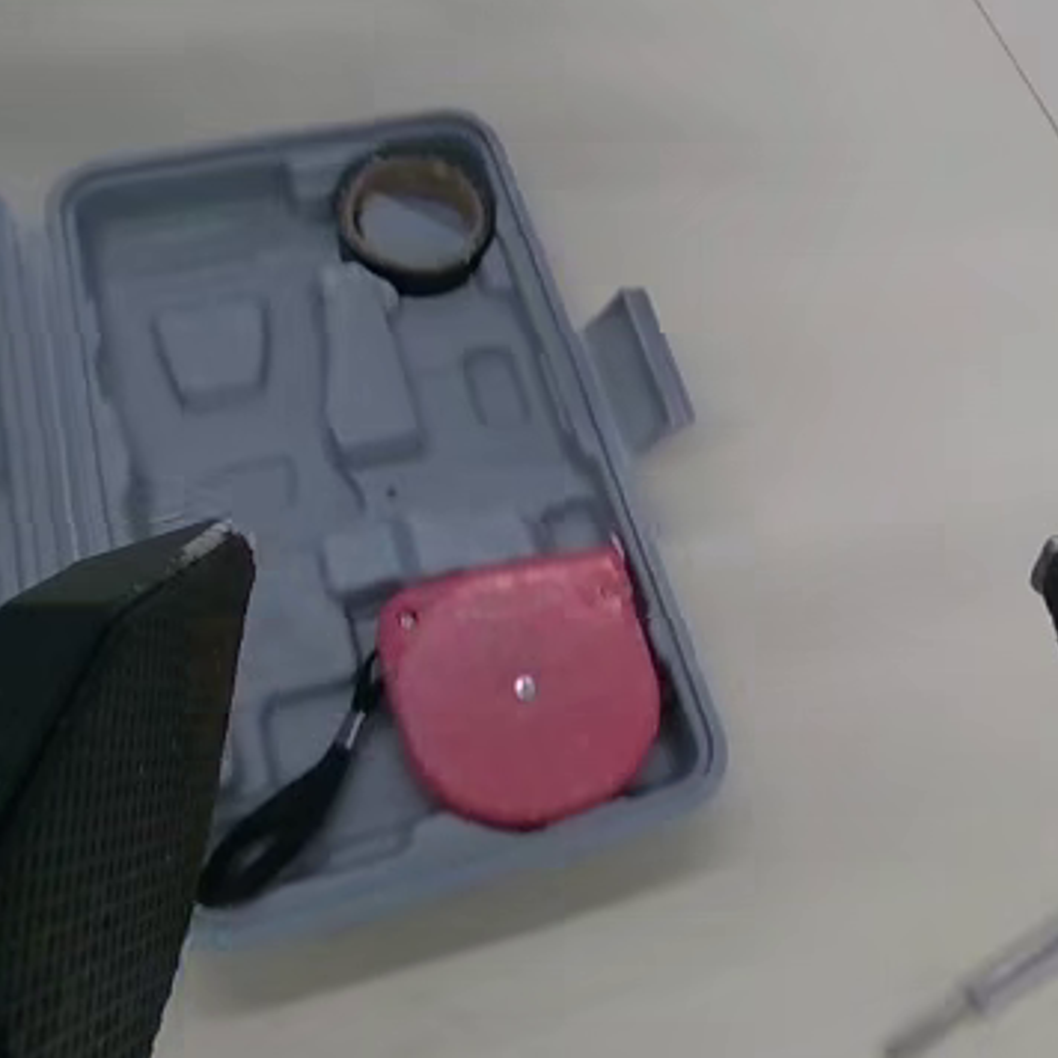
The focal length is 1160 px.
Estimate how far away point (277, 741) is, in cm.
24.4
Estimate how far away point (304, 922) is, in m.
0.220
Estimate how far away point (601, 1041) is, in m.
0.233
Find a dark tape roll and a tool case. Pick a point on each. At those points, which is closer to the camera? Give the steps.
Dark tape roll: at (441, 176), depth: about 31.4 cm
Tool case: at (1, 402), depth: about 27.1 cm
Compare the depths: 27.1 < 31.4
Closer: tool case
